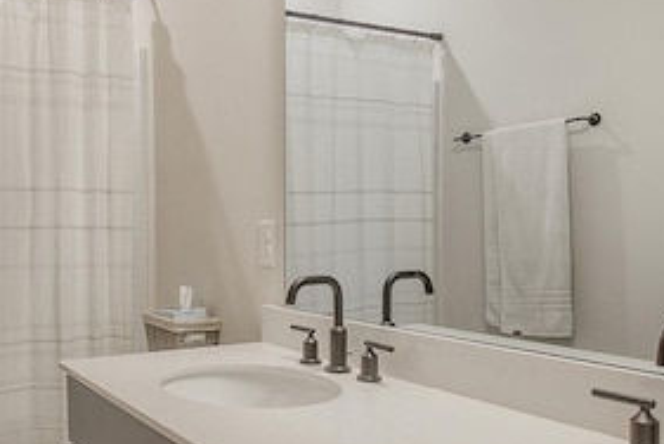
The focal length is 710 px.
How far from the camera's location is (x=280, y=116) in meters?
1.85

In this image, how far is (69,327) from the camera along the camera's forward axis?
228cm

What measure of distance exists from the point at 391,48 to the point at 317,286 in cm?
60

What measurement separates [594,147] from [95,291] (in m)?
1.70

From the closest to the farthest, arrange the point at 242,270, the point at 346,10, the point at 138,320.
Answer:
1. the point at 346,10
2. the point at 242,270
3. the point at 138,320

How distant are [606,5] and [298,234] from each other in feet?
2.90

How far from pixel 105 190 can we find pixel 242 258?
66 cm

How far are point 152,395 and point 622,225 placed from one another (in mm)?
867

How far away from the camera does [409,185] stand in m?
1.56

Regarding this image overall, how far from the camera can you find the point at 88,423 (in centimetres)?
149

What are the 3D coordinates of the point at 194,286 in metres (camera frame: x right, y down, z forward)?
(-0.45, 0.21, 2.24)

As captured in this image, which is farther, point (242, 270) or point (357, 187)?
point (242, 270)

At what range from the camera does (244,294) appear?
200cm

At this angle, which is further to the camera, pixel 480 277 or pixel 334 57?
pixel 334 57

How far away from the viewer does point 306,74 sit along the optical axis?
70.2 inches

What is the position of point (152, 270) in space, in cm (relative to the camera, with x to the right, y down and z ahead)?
(-66, 18, 251)

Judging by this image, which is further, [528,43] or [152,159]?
[152,159]

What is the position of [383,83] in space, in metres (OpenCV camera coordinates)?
(0.11, -0.31, 1.62)

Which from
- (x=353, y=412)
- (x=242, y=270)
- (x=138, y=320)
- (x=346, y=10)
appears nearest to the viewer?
(x=353, y=412)

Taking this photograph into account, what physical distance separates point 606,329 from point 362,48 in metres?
0.82

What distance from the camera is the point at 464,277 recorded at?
1423 mm

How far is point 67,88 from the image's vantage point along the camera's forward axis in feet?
7.51

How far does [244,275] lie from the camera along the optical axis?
200 cm
